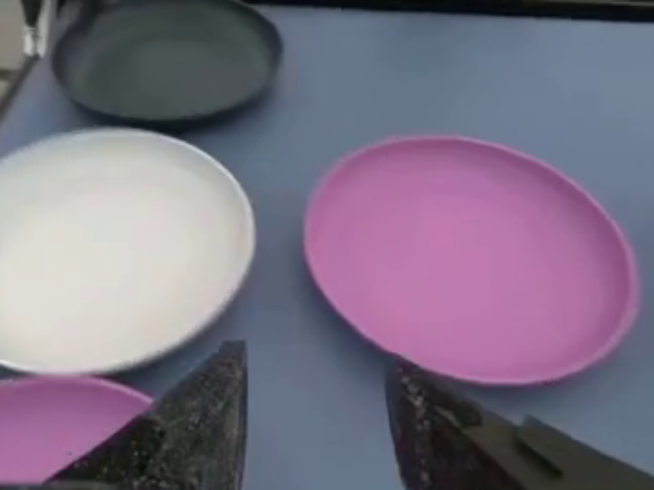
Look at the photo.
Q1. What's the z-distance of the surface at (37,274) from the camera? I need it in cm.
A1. 34.4 centimetres

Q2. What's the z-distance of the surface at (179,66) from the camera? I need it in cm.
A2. 50.0 centimetres

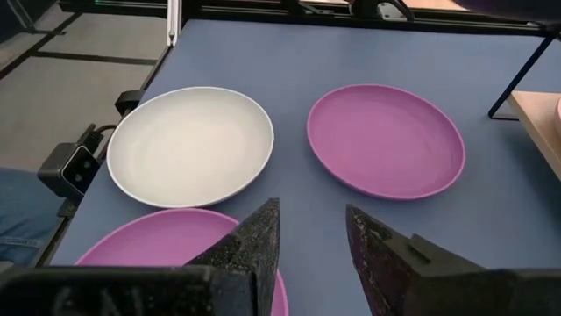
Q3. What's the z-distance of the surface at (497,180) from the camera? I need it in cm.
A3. 34.2 centimetres

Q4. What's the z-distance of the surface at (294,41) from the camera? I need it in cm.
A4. 52.8 centimetres

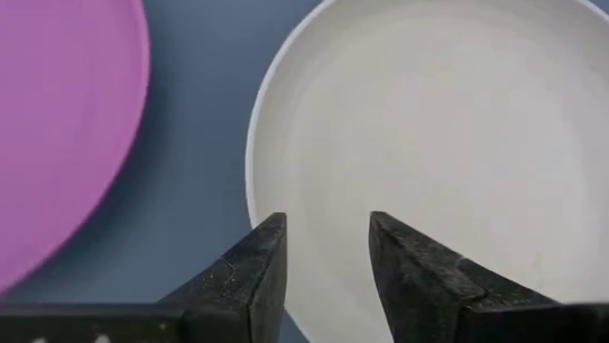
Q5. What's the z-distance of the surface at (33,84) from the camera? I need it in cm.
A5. 15.6 centimetres

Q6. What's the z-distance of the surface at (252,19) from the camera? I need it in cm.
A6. 17.5 centimetres

